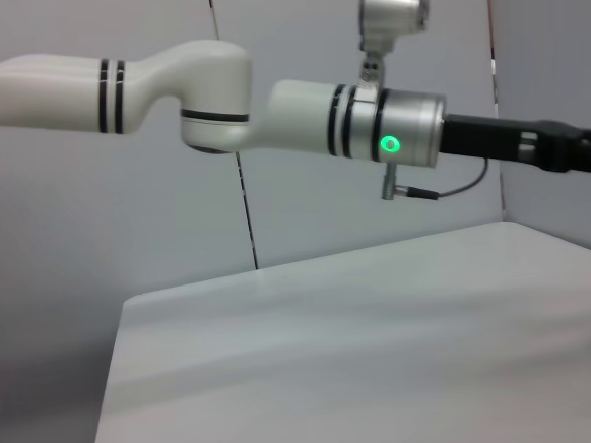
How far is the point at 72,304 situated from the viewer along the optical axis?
87.9 centimetres

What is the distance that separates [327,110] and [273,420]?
256 millimetres

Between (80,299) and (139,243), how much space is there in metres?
0.113

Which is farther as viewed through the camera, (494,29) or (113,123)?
(494,29)

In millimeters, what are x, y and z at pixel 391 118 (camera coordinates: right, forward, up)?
(74, 474, 80)

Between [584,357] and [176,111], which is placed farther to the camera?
[176,111]

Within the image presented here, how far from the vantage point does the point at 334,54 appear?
873mm

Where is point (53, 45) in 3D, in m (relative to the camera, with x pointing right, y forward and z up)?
(-0.312, 0.808, 0.228)

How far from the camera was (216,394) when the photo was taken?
566 mm

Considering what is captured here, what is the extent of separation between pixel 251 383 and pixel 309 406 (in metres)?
0.077

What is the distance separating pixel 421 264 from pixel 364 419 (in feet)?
1.214

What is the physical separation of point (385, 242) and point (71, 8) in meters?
0.546

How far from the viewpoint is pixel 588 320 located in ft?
1.954

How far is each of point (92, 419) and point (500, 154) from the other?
28.56 inches

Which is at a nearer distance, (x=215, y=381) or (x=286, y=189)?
(x=215, y=381)

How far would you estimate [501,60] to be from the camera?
0.898m

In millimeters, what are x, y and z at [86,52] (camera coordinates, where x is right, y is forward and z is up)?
(-272, 815, 221)

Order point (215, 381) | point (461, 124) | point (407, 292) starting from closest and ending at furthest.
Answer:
point (461, 124) < point (215, 381) < point (407, 292)

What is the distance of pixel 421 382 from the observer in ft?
1.742

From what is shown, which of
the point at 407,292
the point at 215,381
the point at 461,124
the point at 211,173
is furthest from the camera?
the point at 211,173

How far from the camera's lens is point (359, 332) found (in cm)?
64.8

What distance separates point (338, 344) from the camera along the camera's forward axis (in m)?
0.628

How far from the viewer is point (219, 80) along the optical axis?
0.488 meters
